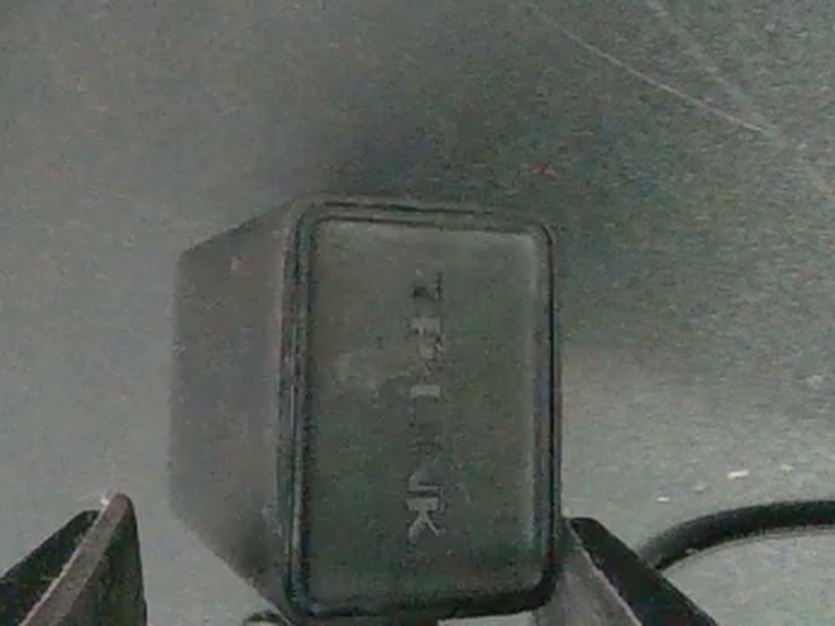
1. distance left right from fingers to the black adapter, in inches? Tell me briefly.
From here, 0.1 in right.
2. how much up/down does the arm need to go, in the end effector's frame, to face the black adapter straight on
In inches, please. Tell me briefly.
Roughly 0.9 in up.
